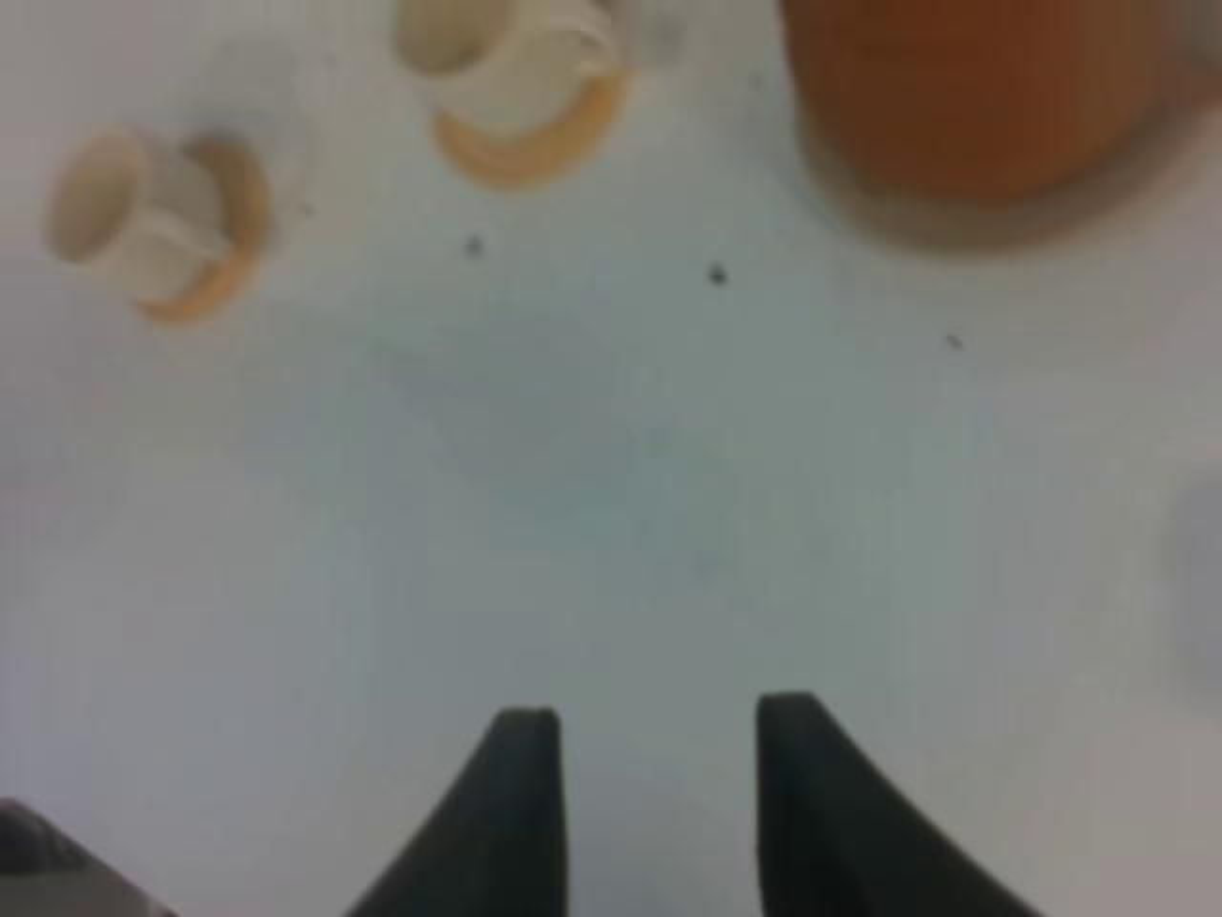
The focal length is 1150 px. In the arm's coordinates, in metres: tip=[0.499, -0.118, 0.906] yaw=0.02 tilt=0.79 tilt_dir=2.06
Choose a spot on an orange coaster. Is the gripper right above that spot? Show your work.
Orange coaster: pixel (520, 163)
Going straight down, the gripper lands at: (937, 794)
Gap right in the image: about -0.116 m
Gap up in the image: about 0.201 m
Image right, in the arm's axes = (cos(yaw), sin(yaw)) = (cos(0.02), sin(0.02)) = (1.000, 0.020)
Image up, in the arm's axes = (-sin(yaw), cos(yaw)) = (-0.020, 1.000)
Move = gap right * image right + gap up * image up = -0.116 * (1.000, 0.020) + 0.201 * (-0.020, 1.000) = (-0.120, 0.199) m
Goal = tip + move = (0.499, -0.118) + (-0.120, 0.199) = (0.379, 0.081) m
Length of the move = sqrt((-0.120)^2 + 0.199^2) = 0.232 m
Lined up (within 0.02 m)? 0.232 >= 0.02, so no
